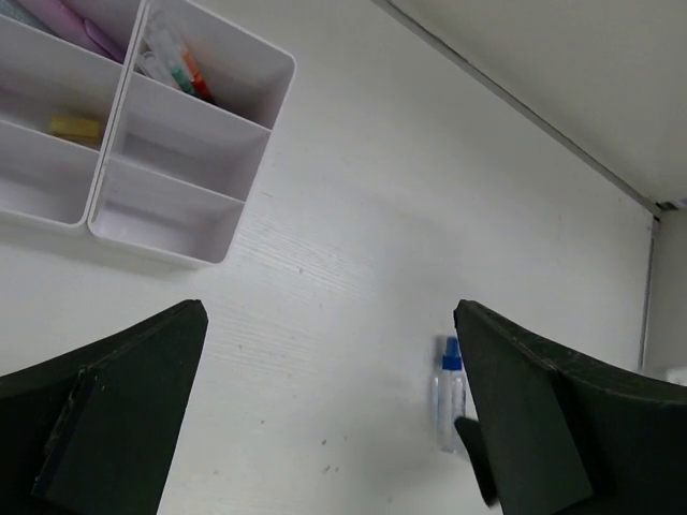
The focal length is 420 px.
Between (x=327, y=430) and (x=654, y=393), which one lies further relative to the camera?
(x=327, y=430)

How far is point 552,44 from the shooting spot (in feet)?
1.686

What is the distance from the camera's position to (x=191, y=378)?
13.8 centimetres

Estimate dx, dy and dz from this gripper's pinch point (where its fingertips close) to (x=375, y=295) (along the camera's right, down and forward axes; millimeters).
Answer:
(37, 19, 313)

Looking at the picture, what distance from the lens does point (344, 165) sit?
454 millimetres

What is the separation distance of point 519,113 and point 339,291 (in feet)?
1.294

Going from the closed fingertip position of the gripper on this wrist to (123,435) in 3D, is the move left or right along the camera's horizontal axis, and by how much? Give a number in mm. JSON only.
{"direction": "left", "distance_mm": 46}

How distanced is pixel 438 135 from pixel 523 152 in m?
0.162

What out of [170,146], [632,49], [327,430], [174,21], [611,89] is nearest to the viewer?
[174,21]

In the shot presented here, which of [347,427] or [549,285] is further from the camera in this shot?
[549,285]

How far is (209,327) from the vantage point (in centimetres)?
37.5

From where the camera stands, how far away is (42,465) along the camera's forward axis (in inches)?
2.80

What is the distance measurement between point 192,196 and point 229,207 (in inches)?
1.07

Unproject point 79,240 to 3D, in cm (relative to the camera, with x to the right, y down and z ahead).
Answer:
(-21.1, -1.8, 33.0)

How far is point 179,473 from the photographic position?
0.354 metres

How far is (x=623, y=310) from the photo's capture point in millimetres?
707

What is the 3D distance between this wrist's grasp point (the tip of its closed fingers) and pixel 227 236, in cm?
19.8

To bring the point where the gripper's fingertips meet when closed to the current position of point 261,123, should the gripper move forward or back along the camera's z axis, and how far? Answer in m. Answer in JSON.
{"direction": "forward", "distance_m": 0.172}

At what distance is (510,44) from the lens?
53.3cm

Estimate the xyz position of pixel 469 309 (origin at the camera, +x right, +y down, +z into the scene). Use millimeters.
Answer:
(40, 15, 137)

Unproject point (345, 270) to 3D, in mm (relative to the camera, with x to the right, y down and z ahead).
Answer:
(-2, 8, 446)

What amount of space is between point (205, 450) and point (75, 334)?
0.476 feet

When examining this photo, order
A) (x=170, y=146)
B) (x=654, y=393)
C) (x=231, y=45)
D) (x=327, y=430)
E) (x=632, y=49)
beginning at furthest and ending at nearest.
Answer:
(x=632, y=49)
(x=327, y=430)
(x=170, y=146)
(x=231, y=45)
(x=654, y=393)

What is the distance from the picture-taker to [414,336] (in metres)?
0.485

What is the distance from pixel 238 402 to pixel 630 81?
61.0cm

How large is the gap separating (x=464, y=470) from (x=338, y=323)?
25.2 centimetres

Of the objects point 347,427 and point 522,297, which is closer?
point 347,427
